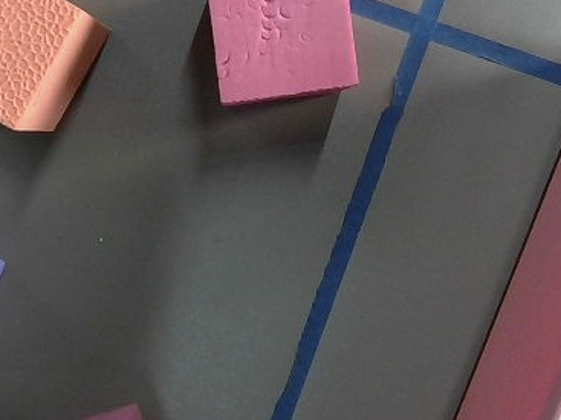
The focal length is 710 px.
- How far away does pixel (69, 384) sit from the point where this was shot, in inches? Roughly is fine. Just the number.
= 14
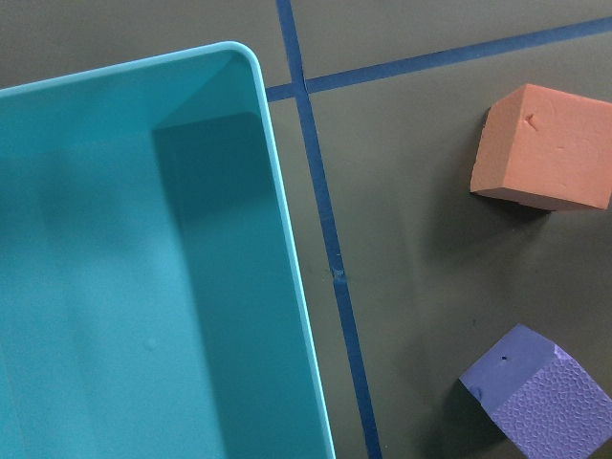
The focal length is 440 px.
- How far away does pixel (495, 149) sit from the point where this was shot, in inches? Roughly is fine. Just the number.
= 11
